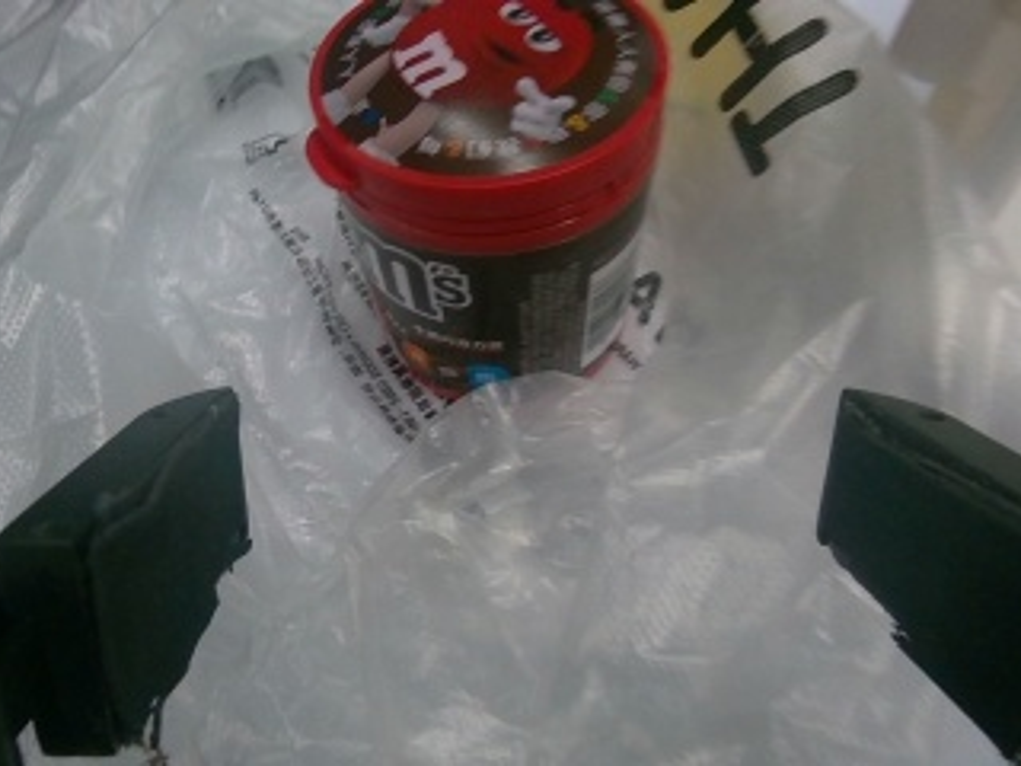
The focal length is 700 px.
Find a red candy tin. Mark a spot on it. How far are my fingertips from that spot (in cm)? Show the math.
Where the fingertips would meet: at (525, 422), depth ~ 11.2 cm
Red candy tin: at (489, 100), depth ~ 11.3 cm
Forward = object depth - fingertip depth = 11.3 - 11.2 = 0.1 cm
Right of the fingertips ~ -0.6 cm
Down from the fingertips ~ -5.3 cm
Distance = sqrt(forward**2 + right**2 + down**2) = sqrt(0.1**2 + (-0.6)**2 + (-5.3)**2) = 5.3 cm
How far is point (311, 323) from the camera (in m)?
0.181
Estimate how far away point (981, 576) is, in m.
0.067
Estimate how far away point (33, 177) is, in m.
0.157
